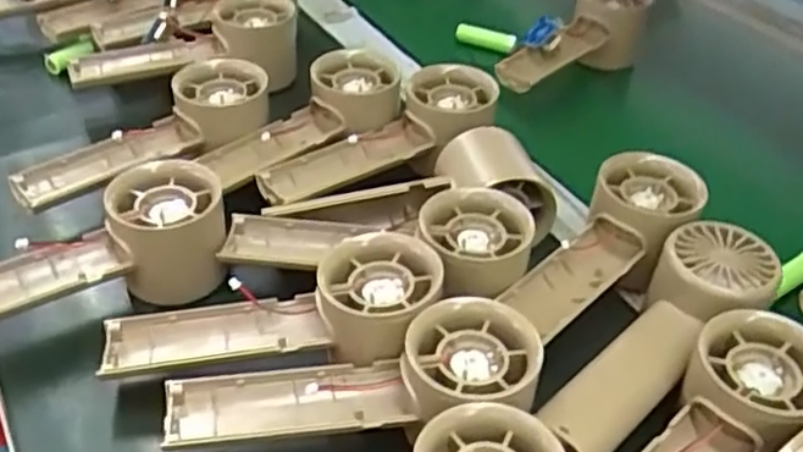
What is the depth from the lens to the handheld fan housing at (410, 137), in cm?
48.6
